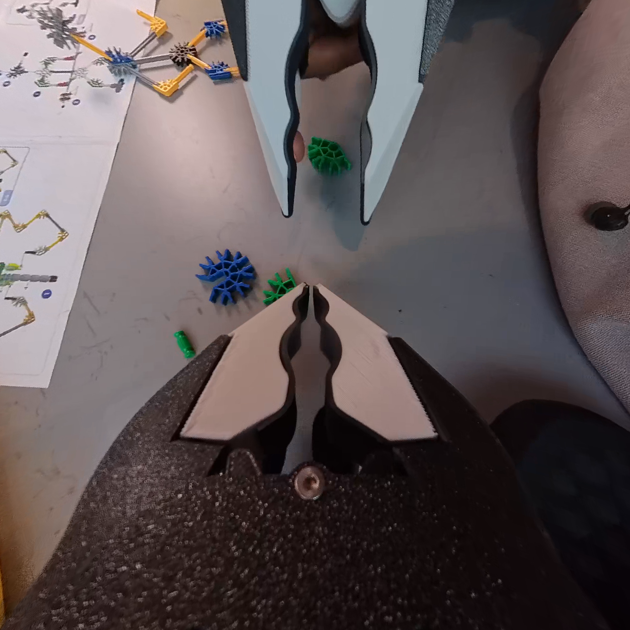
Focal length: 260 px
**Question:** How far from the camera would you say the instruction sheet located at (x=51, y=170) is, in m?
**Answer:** 0.203 m.

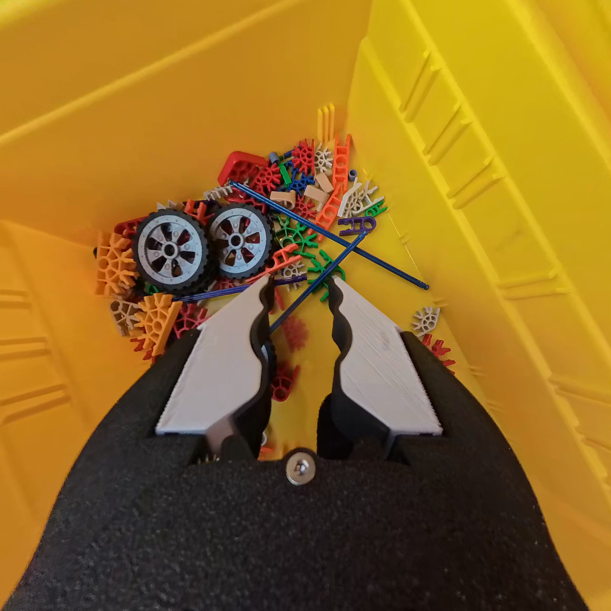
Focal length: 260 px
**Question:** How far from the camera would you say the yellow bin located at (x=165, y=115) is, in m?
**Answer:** 0.112 m.

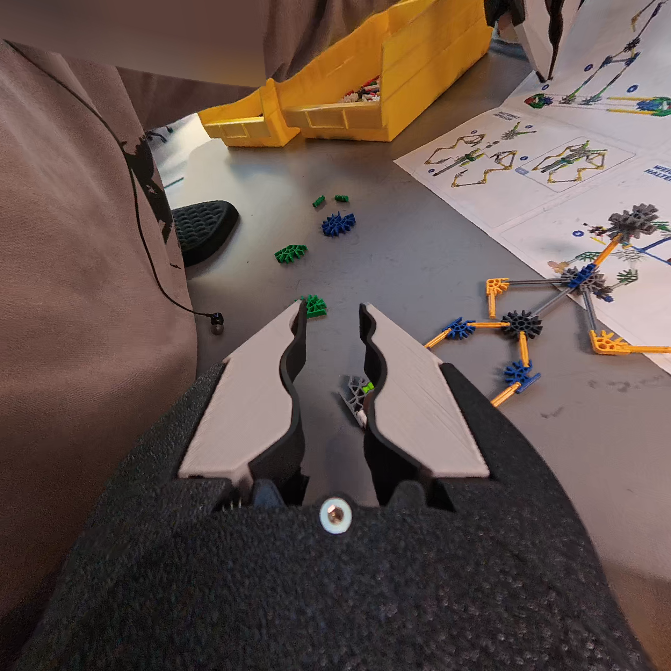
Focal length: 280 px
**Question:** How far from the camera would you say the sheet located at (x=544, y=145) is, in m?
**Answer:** 0.278 m.

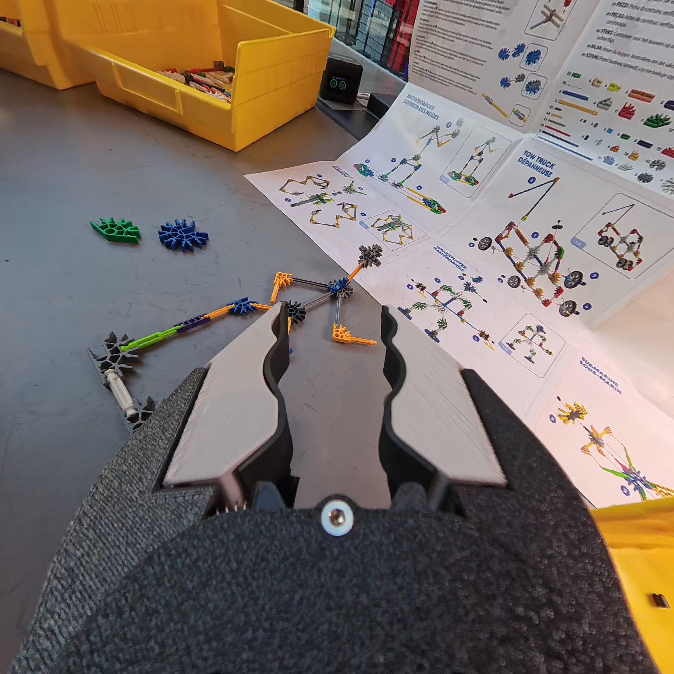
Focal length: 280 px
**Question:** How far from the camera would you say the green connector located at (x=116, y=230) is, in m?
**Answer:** 0.225 m.

